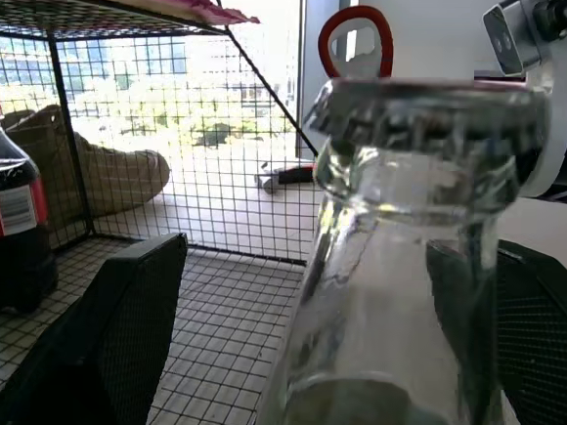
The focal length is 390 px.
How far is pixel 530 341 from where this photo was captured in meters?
0.07

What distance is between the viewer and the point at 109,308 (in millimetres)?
61

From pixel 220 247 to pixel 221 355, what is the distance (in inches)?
6.30

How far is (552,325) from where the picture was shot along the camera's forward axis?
0.06 meters

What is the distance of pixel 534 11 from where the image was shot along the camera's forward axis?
0.612ft

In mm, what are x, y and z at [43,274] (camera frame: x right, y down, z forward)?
(-171, 44, 274)

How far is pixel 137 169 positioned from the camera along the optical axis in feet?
1.57

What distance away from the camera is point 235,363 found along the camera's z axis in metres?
0.24

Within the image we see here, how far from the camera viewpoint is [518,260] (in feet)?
0.24

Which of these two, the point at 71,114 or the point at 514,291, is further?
the point at 71,114

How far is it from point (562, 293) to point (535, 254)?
0.038ft

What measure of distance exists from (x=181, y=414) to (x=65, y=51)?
353 mm

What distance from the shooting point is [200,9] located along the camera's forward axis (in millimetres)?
219

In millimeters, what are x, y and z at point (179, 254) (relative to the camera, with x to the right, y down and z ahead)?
(-25, 10, 93)

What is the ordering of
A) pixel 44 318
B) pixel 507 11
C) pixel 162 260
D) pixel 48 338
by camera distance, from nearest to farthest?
pixel 48 338 → pixel 162 260 → pixel 507 11 → pixel 44 318

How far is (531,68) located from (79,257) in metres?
0.39

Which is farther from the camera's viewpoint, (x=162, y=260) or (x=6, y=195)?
(x=6, y=195)

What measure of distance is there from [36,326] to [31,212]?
8.1 centimetres

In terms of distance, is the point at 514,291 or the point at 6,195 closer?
the point at 514,291

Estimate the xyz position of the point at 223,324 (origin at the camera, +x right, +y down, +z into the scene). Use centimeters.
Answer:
(-4.3, 8.0, 27.4)

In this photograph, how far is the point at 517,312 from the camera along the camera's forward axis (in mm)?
71

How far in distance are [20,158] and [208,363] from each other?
18.5 cm

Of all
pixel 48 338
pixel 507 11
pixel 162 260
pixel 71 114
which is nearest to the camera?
pixel 48 338
